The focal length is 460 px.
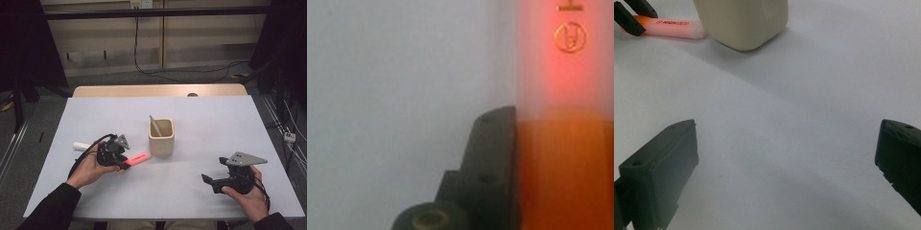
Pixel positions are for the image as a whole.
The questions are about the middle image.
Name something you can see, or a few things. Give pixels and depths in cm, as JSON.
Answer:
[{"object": "orange highlighter", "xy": [574, 129], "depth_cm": 8.1}]

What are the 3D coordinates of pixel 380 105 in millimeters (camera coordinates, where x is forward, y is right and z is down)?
(119, -19, -2)

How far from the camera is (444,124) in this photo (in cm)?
11.6

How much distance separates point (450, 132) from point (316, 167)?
0.110 feet

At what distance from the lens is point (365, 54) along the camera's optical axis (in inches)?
4.78

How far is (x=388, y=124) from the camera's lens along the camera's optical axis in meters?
0.118

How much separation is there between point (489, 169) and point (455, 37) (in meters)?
0.052

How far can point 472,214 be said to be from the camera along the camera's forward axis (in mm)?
71

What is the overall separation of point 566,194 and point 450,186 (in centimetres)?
2.0

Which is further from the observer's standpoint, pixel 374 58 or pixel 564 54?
pixel 374 58

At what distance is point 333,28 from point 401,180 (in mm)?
43

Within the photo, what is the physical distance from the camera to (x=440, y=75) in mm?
118

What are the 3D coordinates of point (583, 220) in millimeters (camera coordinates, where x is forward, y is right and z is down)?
(79, 22, 19)

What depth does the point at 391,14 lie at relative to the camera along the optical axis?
0.402 feet

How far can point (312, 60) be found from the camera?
0.403 ft

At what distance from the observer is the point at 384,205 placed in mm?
114

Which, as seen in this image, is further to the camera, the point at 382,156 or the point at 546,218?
the point at 382,156
